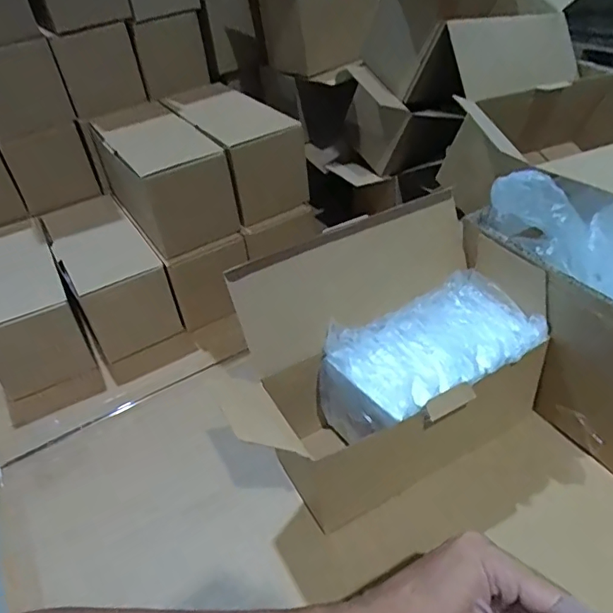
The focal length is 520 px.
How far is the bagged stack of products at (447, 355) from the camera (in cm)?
44.0
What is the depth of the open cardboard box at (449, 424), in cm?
42.5
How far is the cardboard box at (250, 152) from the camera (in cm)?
65.9
